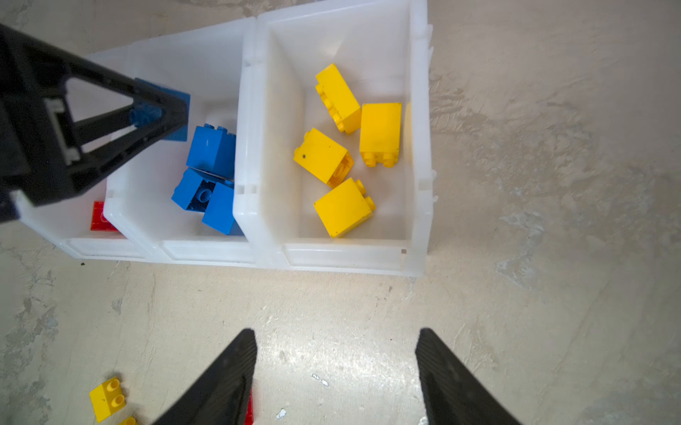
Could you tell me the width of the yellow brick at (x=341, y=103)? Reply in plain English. Somewhere near 25 millimetres.
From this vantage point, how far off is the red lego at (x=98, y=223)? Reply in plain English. 269 millimetres or so.
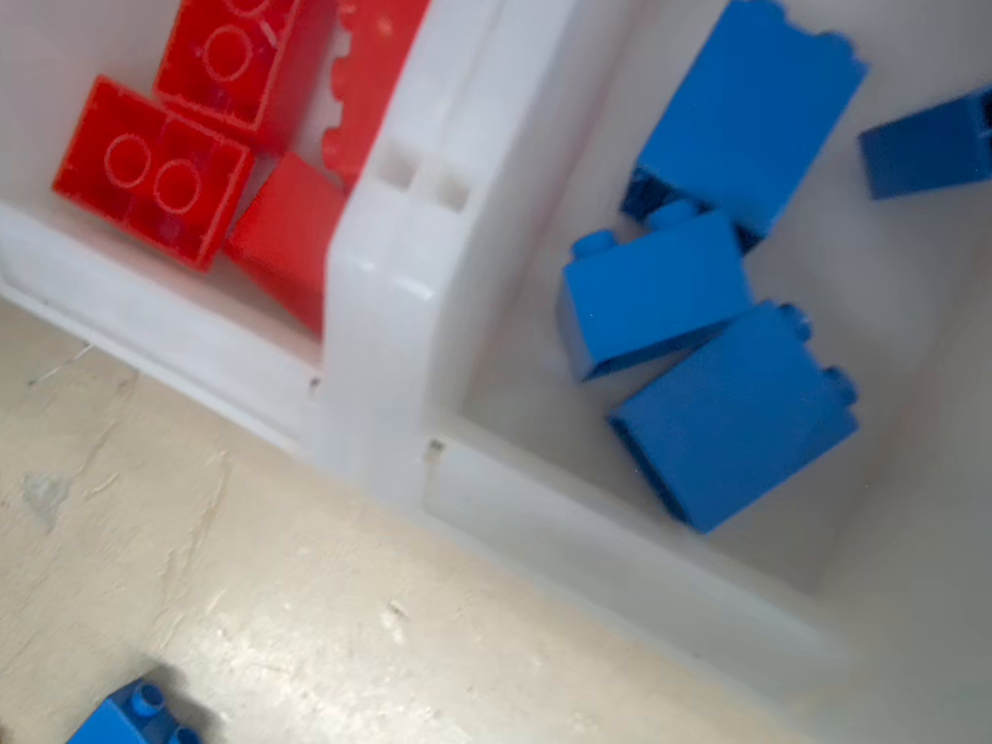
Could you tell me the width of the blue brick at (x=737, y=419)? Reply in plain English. Somewhere near 41 millimetres.
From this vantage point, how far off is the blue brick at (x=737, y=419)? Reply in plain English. 140 millimetres or so.
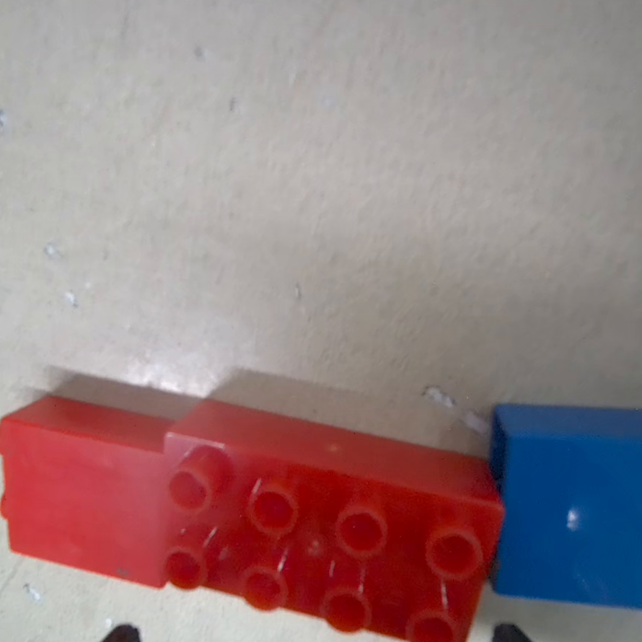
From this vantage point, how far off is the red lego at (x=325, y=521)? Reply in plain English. 92 millimetres or so.
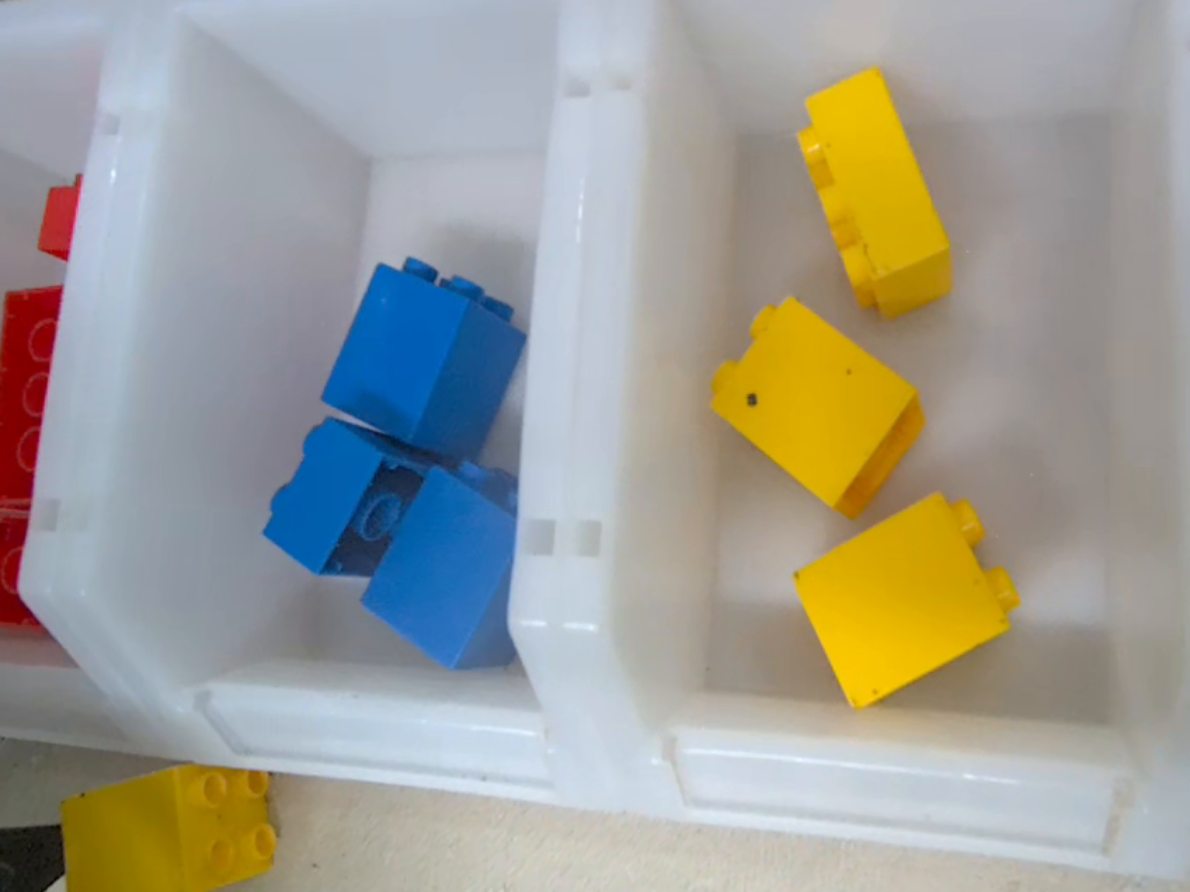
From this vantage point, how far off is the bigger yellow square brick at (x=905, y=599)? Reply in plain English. 209 millimetres or so.
